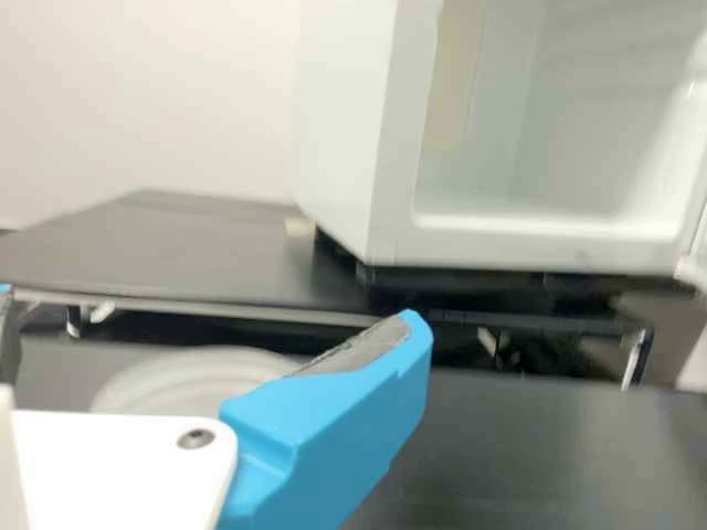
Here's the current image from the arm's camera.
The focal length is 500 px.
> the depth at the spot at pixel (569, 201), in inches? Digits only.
23.0
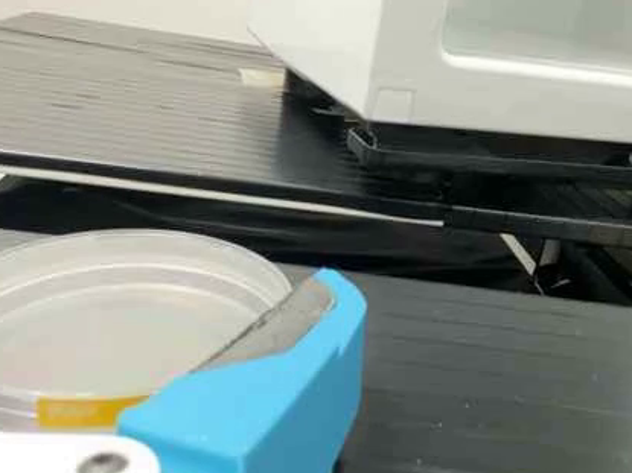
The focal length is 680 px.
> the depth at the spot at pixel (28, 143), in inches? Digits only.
14.0
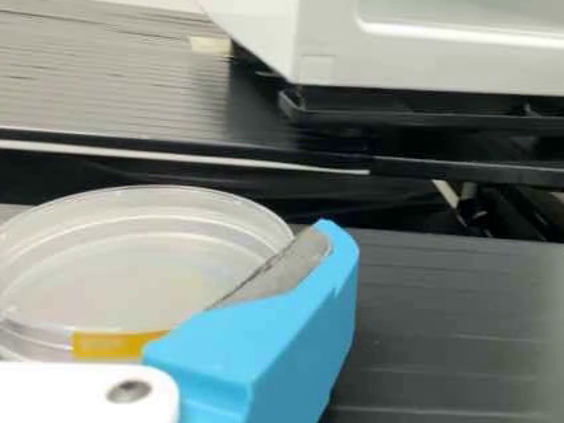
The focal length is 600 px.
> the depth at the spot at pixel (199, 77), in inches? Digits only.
19.0
